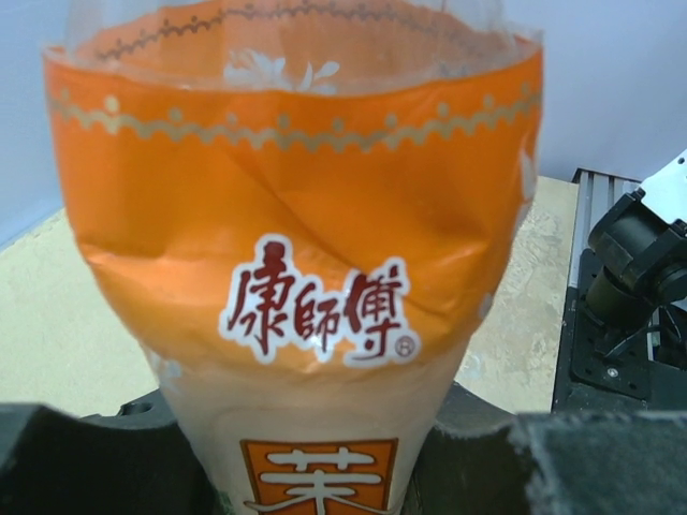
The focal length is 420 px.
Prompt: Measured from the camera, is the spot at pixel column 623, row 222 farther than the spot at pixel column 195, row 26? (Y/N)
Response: Y

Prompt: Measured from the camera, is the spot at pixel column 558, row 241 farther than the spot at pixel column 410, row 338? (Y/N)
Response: Y

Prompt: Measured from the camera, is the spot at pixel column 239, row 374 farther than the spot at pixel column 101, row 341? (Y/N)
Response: N

